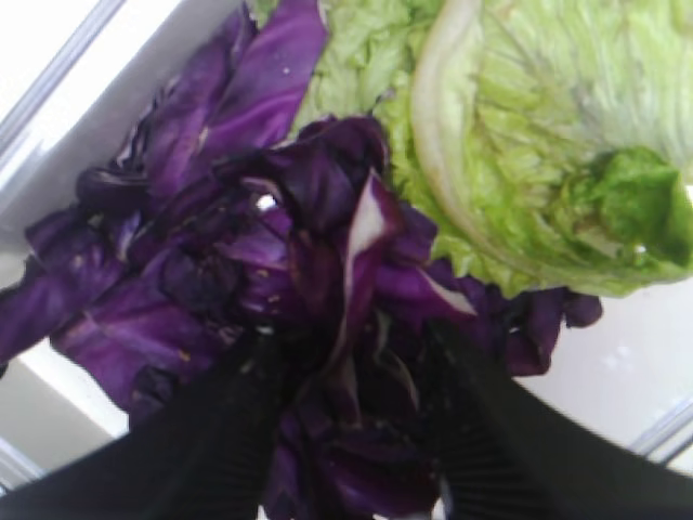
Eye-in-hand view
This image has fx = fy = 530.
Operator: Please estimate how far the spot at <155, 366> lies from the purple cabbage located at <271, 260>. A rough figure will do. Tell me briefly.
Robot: About 4 cm apart.
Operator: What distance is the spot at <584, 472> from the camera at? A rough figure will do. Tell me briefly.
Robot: About 6 cm.
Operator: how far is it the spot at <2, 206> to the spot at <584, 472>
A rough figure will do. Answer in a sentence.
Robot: The distance is about 12 cm.
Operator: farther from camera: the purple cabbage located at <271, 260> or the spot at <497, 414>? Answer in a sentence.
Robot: The purple cabbage located at <271, 260> lies farther out.
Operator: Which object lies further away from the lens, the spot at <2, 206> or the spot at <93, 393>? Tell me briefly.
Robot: The spot at <93, 393>, by depth.
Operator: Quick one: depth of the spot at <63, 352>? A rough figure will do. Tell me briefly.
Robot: Estimated at 13 cm.
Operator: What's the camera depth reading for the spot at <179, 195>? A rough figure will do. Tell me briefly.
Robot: Maybe 13 cm.
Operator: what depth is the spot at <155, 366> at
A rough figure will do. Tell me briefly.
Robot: About 13 cm.
